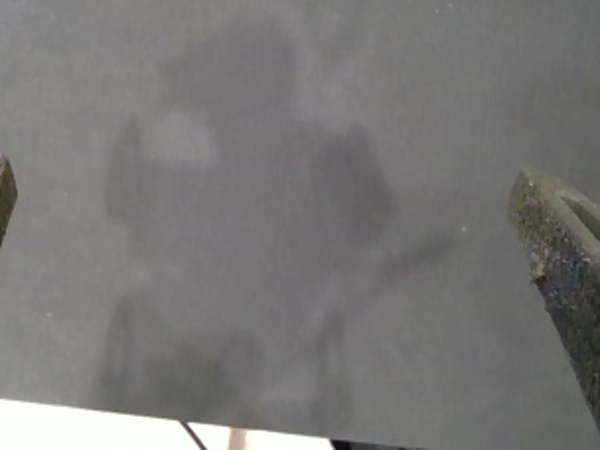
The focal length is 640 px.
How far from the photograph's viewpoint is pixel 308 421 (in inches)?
13.97

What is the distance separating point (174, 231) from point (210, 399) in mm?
96

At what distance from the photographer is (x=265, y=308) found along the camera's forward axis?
0.334 m

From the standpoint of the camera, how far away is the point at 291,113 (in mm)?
307

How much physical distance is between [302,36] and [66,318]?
18.8cm

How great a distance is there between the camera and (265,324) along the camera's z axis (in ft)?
1.105

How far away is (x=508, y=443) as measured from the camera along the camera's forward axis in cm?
36.8

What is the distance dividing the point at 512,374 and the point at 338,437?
0.097 m

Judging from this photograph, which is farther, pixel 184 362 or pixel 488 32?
pixel 184 362

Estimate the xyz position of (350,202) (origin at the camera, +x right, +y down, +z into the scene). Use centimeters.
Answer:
(2.3, -1.1, 32.2)

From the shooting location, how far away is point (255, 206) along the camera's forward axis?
0.319 meters

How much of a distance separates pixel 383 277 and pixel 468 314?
0.159 ft

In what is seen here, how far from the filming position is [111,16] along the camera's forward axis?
0.286m

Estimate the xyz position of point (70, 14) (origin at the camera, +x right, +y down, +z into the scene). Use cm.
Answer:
(-10.7, -9.8, 28.4)

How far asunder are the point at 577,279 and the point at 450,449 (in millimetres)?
283

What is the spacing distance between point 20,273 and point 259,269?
4.88 inches

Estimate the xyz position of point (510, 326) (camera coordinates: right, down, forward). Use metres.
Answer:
(0.106, 0.052, 0.348)

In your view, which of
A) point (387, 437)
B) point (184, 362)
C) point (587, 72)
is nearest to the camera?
point (587, 72)

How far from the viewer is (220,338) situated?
0.337 meters

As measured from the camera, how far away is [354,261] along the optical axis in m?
0.331

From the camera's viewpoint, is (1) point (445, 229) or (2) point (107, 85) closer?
(2) point (107, 85)

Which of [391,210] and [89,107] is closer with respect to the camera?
[89,107]

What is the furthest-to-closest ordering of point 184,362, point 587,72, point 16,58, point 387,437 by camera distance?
point 387,437, point 184,362, point 587,72, point 16,58
